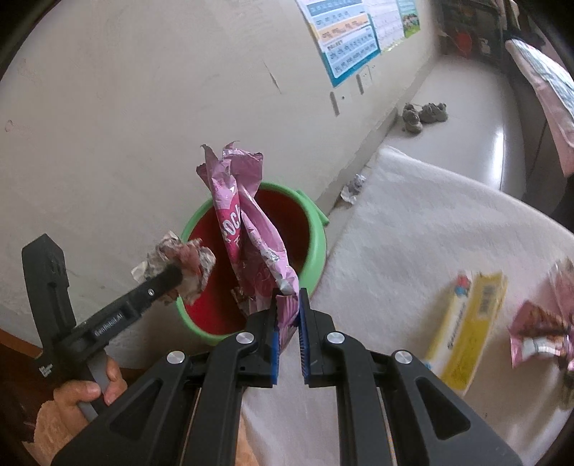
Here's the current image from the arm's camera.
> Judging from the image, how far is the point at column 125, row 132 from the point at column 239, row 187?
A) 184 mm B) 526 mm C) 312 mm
C
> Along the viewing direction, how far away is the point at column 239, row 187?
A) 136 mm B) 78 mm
A
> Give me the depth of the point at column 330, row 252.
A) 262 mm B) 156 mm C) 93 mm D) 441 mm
A
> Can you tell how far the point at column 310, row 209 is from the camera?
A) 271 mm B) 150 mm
A
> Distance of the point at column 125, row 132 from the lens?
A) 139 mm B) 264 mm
B
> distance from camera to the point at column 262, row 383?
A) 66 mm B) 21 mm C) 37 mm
A
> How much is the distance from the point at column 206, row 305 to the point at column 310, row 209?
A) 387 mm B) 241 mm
B
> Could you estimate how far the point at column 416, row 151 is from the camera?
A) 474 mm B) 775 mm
B
